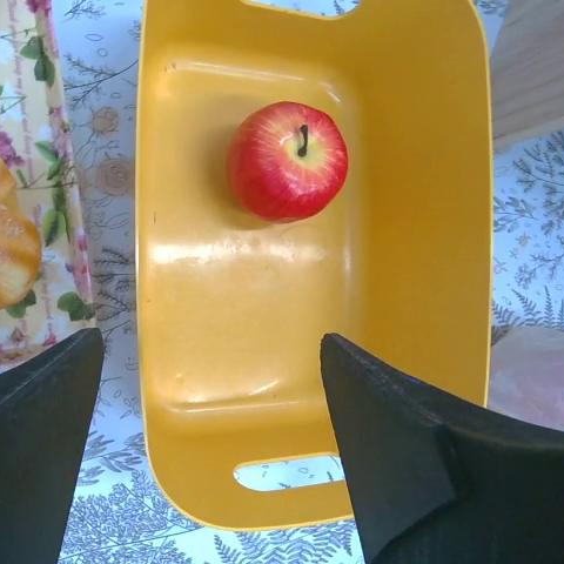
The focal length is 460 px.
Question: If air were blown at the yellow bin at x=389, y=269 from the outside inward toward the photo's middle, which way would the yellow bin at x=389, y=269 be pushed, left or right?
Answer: Left.

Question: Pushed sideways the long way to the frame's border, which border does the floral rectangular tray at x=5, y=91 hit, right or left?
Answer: Right.

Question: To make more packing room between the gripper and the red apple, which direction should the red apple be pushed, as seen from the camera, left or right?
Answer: Right.

